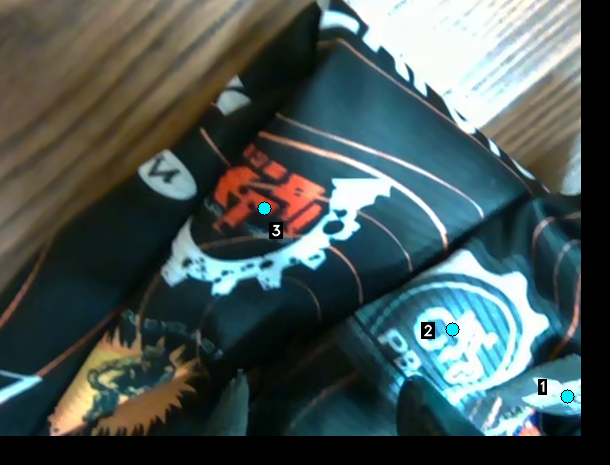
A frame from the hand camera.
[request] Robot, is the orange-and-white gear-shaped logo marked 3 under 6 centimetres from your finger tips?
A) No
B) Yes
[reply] B
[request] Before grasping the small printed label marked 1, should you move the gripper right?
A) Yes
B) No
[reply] A
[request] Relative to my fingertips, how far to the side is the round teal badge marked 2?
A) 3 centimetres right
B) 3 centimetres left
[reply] A
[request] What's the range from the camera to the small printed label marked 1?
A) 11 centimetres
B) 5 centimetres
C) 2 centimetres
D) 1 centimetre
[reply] A
